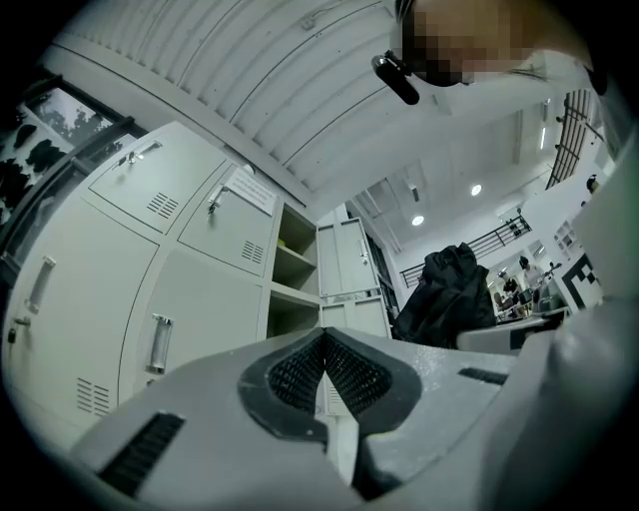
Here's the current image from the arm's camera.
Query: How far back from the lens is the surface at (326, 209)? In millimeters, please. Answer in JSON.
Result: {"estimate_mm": 1815}
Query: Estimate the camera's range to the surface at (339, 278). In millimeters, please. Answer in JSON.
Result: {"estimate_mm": 665}
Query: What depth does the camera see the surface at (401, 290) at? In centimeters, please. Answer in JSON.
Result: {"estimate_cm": 510.3}
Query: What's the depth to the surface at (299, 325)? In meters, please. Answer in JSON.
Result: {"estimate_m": 0.700}
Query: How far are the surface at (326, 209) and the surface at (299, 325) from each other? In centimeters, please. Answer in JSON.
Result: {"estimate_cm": 145.5}
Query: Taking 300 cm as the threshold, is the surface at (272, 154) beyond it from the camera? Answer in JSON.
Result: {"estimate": false}
